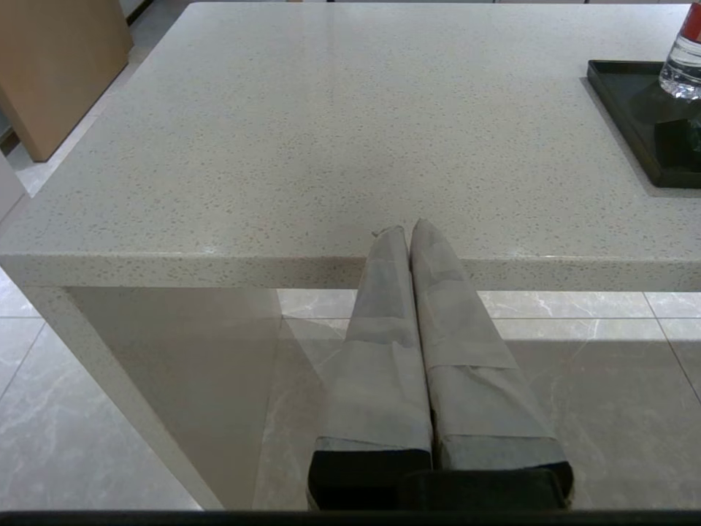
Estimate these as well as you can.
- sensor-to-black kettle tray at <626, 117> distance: 49 centimetres
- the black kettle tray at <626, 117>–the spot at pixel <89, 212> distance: 54 centimetres
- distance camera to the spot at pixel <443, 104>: 55 centimetres
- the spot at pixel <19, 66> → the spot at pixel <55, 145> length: 34 centimetres
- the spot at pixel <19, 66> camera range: 190 centimetres
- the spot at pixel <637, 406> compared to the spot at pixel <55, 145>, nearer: the spot at pixel <637, 406>
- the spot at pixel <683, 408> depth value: 117 centimetres
